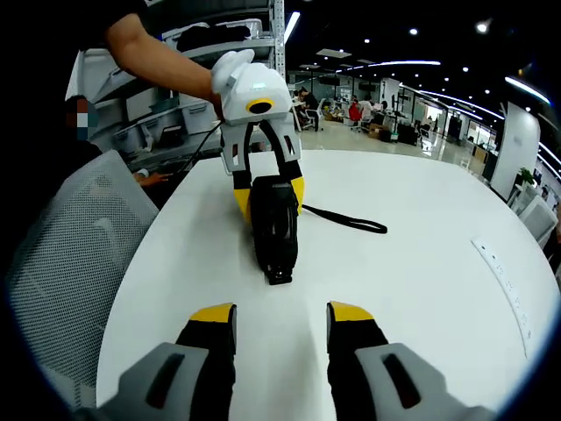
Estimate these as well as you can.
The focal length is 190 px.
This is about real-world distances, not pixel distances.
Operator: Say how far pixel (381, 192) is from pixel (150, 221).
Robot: Pixel (150, 221) lies at a distance from pixel (381, 192) of about 45.5 cm.
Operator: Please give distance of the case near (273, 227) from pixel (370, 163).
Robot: The real-world distance between the case near (273, 227) and pixel (370, 163) is approximately 41.6 cm.
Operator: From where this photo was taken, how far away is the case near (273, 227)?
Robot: Measured from the camera, the case near (273, 227) is 17.8 cm away.
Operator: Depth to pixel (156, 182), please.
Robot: Pixel (156, 182) appears at a camera distance of 82.1 cm.
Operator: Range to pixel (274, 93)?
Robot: The camera is separated from pixel (274, 93) by 14.8 cm.
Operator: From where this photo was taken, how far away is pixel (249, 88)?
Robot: The camera sees pixel (249, 88) at a depth of 14.0 cm.
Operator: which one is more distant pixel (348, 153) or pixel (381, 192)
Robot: Of pixel (348, 153) and pixel (381, 192), the one farther from the camera is pixel (348, 153).
